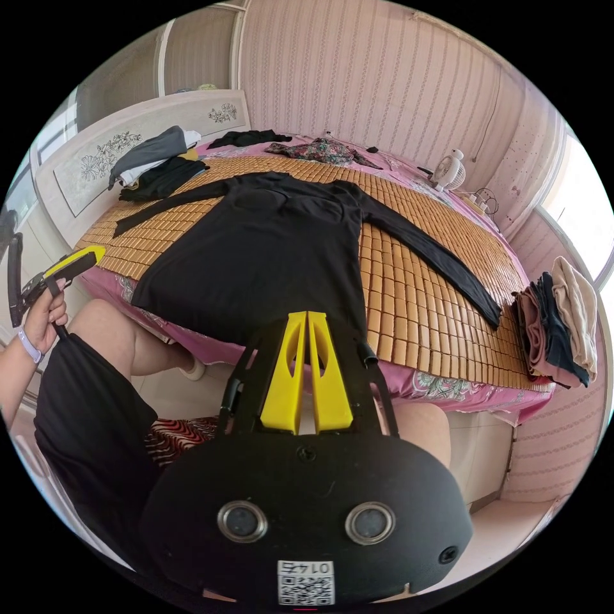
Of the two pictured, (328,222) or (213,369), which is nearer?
(328,222)

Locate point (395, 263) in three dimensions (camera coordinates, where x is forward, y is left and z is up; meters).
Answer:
(0.341, -0.190, 0.105)

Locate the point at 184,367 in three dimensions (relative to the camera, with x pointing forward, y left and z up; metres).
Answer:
(0.610, 0.479, -0.211)

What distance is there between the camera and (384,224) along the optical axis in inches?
15.74

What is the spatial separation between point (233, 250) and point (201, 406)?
68.5 centimetres

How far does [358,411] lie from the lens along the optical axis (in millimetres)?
60

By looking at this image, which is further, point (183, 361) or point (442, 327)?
point (183, 361)

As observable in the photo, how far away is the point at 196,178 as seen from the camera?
0.545 meters

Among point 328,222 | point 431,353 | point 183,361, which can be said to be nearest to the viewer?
point 431,353

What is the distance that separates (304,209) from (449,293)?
0.385m

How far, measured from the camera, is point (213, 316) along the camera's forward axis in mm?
266

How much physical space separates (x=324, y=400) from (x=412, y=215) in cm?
65.0

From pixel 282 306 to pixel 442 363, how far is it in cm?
28.2

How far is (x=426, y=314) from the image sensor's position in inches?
11.26

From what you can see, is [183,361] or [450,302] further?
[183,361]

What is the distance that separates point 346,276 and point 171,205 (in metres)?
0.583

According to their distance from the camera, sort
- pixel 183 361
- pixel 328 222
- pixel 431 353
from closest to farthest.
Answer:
1. pixel 431 353
2. pixel 328 222
3. pixel 183 361

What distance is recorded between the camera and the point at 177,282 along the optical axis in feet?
0.912

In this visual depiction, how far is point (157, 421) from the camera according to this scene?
247 mm

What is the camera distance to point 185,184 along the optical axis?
1.700 feet

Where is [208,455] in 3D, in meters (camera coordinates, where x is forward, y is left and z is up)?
(0.042, 0.030, -0.044)

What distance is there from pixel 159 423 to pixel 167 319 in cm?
21.0

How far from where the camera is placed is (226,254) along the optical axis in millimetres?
311
